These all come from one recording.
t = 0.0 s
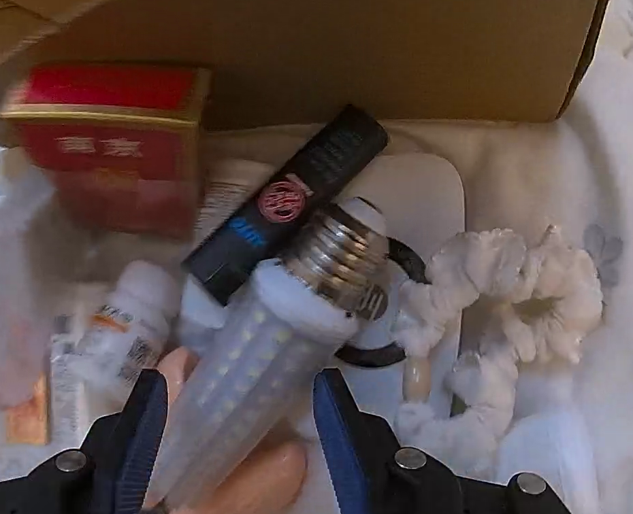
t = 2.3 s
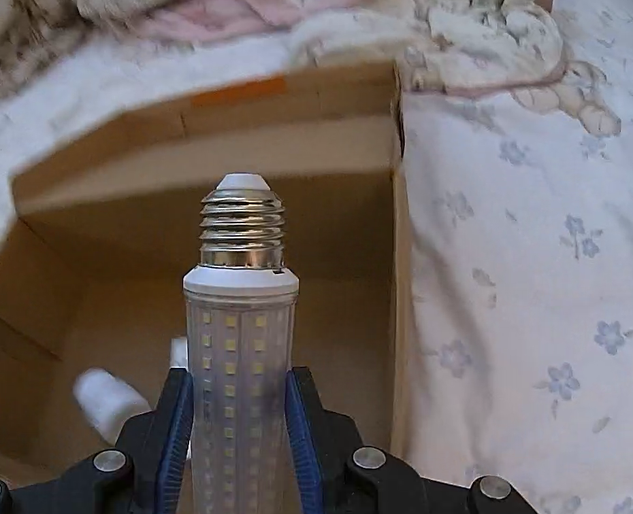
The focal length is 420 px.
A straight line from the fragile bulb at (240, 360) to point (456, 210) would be 8.1 inches long.
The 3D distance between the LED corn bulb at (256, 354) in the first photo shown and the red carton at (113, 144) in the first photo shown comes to 2.9 inches.
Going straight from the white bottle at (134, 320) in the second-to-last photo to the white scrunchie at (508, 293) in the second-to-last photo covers 5.1 inches.
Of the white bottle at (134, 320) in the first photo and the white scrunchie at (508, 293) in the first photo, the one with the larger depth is the white bottle.
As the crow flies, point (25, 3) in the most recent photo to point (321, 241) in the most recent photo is 36.3 inches.
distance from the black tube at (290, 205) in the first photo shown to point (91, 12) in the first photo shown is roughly 3.1 inches
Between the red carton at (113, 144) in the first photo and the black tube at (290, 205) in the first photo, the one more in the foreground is the red carton.
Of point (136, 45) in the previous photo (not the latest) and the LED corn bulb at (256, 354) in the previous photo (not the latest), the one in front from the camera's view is point (136, 45) in the previous photo (not the latest).
